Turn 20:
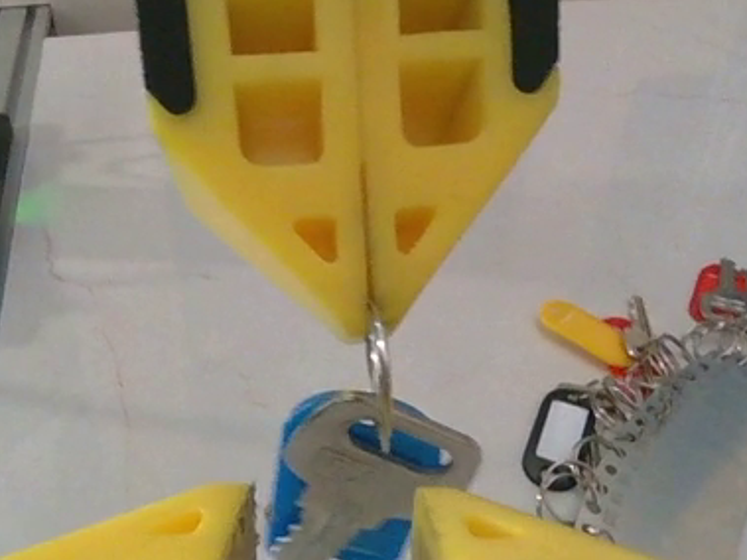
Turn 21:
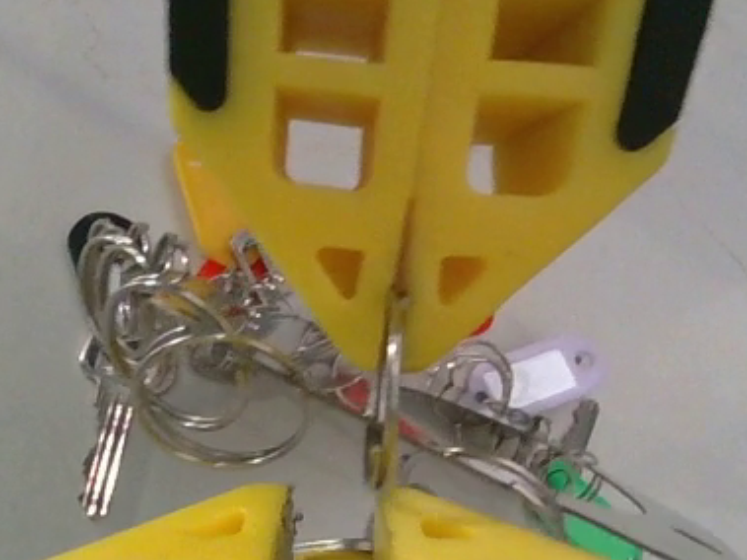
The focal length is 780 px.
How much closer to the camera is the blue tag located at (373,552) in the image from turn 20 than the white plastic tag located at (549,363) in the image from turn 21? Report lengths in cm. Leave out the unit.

13.5

